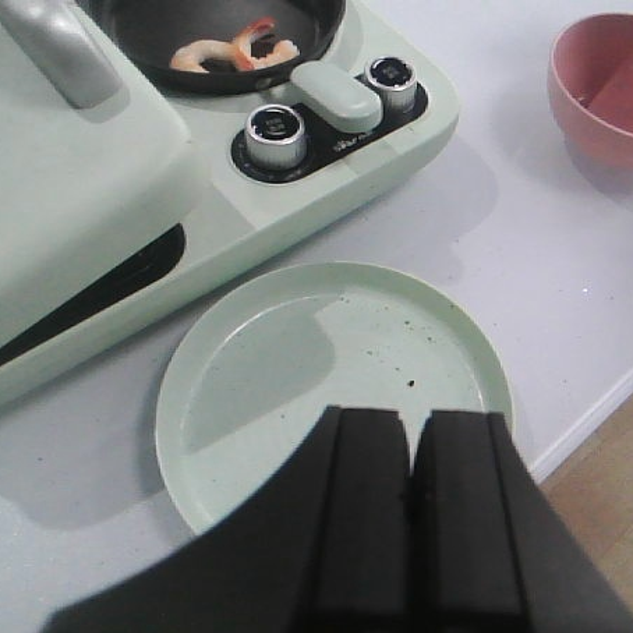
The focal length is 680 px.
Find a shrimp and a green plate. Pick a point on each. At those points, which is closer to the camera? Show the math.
Shrimp: pixel (229, 52), depth ~ 43.7 cm
Green plate: pixel (262, 405), depth ~ 37.2 cm
Depths: 37.2 < 43.7
Closer: green plate
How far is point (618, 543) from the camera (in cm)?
116.4
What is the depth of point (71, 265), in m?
0.292
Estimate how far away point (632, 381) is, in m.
0.418
